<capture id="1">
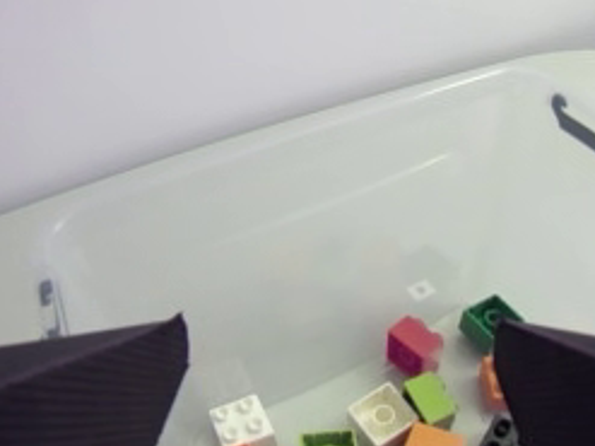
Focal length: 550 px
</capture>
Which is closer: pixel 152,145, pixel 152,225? Pixel 152,225.
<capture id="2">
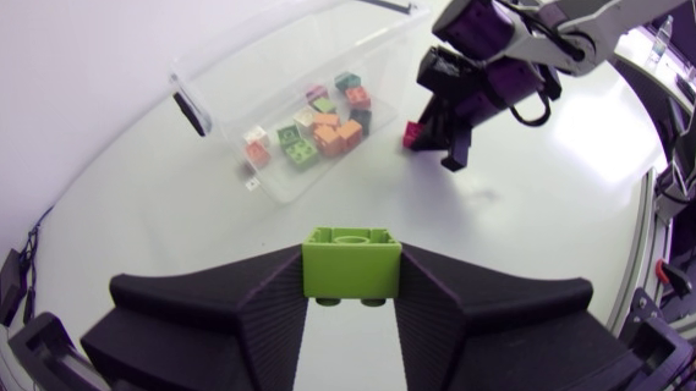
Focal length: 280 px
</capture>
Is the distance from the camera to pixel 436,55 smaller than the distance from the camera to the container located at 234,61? Yes.
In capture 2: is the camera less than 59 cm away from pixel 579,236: Yes.
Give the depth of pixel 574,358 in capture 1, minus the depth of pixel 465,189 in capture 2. -26.4 cm.
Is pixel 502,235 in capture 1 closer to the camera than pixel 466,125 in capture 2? No.
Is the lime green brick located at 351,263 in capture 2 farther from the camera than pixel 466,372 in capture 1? No.
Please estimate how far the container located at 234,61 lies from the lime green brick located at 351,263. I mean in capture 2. Roughly 33.1 cm.
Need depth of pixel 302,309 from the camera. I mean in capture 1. Roughly 30.6 cm.
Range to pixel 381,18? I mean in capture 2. Roughly 32.5 cm.
